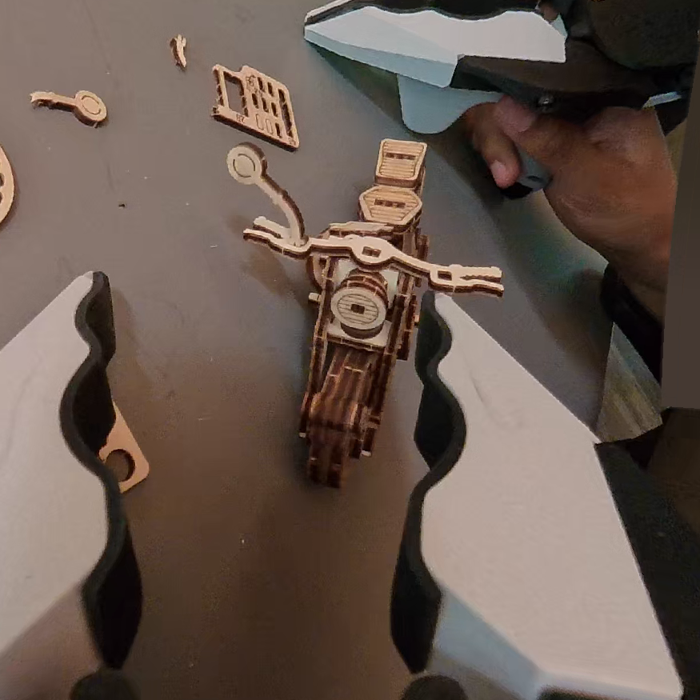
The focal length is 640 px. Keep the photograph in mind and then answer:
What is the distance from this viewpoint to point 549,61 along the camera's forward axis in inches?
10.04

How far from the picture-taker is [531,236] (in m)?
0.384

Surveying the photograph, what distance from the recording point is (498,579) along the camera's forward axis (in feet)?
0.241

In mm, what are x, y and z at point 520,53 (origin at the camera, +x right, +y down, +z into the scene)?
(63, -113, 255)

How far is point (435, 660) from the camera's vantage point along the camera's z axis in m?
0.076

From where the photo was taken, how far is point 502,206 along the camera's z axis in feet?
1.202

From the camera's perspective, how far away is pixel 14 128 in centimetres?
14.9

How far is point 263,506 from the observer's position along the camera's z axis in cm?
16.8

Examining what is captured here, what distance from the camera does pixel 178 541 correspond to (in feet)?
0.479

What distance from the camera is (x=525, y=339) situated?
32.7 centimetres
